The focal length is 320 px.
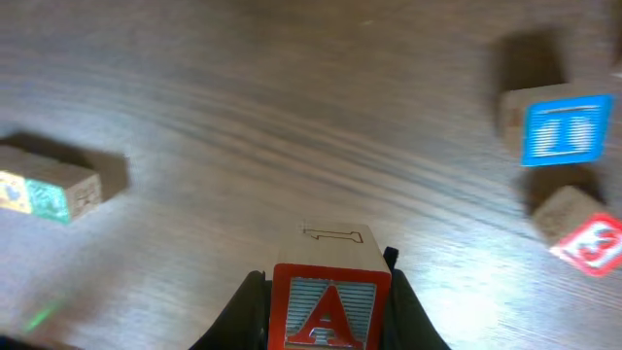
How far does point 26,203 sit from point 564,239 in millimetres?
333

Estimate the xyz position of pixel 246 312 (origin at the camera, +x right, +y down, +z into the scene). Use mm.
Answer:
(-13, 30, 69)

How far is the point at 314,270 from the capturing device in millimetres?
76

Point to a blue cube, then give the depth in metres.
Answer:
[566,128], 0.136 metres

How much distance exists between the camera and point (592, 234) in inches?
6.11

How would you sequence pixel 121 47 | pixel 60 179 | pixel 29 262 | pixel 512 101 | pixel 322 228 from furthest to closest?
pixel 29 262 > pixel 60 179 > pixel 121 47 > pixel 512 101 > pixel 322 228

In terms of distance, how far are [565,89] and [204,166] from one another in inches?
8.11

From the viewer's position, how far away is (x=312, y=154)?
0.644 ft

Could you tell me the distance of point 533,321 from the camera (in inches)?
8.58

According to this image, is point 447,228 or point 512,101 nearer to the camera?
point 512,101

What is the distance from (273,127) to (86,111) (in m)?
0.13

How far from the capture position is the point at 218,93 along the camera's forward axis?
0.625 ft

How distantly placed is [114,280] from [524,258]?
1.070ft

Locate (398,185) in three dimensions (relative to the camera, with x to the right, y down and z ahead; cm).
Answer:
(5.6, 0.7, 19.4)

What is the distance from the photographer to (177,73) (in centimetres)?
19.0

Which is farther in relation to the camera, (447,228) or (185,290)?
(185,290)

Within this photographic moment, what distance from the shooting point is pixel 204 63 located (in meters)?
0.18

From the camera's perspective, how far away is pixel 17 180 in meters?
0.21
